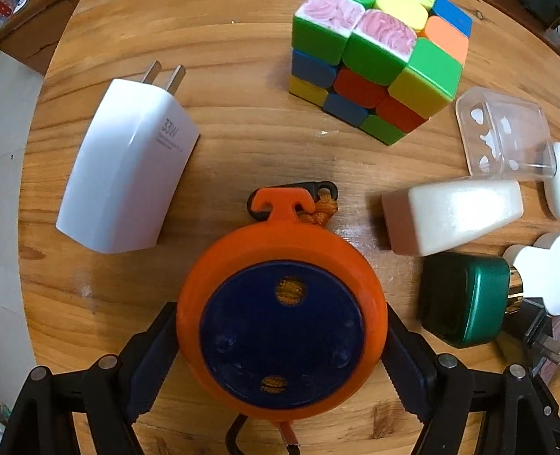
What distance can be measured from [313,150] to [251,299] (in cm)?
6.9

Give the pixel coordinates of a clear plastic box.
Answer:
(503, 137)

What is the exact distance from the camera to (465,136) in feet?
0.371

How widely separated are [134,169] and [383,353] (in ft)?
0.348

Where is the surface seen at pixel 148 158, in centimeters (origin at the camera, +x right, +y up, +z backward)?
(-4.1, 2.2, -7.5)

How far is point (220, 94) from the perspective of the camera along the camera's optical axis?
4.45 inches

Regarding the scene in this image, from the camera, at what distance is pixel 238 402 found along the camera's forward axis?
81 millimetres

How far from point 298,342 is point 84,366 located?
133 mm

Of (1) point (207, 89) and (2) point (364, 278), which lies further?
(1) point (207, 89)

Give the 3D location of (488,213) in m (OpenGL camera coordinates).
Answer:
(0.073, 0.005, -0.074)

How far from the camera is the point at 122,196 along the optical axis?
0.070 metres

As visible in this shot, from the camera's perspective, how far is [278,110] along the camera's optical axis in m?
0.114

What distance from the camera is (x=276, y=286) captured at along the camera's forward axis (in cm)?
8.1

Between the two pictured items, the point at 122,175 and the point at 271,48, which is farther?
the point at 271,48

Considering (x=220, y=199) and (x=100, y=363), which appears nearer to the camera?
(x=100, y=363)

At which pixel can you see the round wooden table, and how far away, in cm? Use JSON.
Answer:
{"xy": [230, 49], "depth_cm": 11.3}

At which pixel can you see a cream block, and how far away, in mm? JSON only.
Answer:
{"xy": [450, 216], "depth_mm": 79}

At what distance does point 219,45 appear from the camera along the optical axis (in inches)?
4.44

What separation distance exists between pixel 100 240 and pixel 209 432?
0.392ft

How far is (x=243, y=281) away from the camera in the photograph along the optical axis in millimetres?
80

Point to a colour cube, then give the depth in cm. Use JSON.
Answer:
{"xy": [380, 49], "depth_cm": 6.1}

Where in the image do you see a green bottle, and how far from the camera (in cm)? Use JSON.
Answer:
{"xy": [468, 298], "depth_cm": 8.0}
